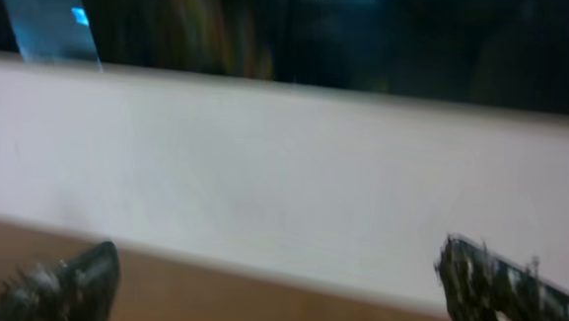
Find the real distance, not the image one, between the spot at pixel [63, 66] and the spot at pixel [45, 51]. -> about 7.4 centimetres
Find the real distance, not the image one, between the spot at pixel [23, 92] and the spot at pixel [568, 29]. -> about 110.7 centimetres
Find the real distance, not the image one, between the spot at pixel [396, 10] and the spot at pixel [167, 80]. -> about 47.4 centimetres
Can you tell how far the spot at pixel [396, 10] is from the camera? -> about 61.3 centimetres
